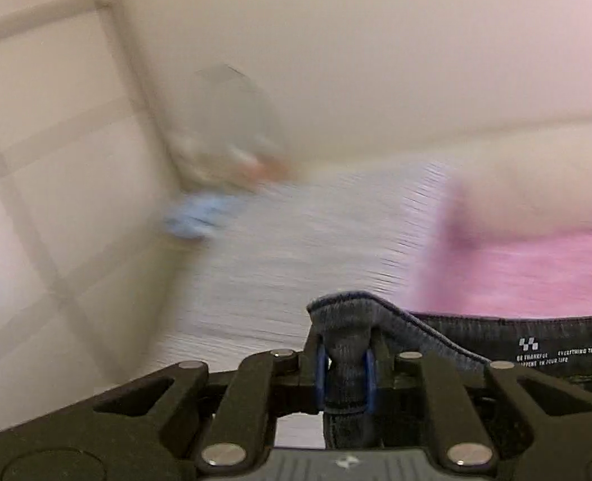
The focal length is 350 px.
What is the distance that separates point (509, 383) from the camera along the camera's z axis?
7.3cm

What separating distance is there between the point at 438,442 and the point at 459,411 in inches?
0.46

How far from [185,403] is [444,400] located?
2.48 inches

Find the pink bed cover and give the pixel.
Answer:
(536,268)

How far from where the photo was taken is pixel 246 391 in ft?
0.269

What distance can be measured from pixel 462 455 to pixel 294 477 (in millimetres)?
33

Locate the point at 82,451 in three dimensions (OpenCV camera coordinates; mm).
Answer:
(-48, 44, 55)

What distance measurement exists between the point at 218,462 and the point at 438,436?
0.146 ft

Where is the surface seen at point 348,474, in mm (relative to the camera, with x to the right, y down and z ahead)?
(8, 43, 54)

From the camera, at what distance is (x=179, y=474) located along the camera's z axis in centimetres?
5.4

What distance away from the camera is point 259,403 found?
0.251ft

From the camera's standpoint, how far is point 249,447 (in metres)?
0.062

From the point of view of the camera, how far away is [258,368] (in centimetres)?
9.4

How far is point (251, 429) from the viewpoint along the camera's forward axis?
0.221ft

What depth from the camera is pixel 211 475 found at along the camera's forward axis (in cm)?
5.7
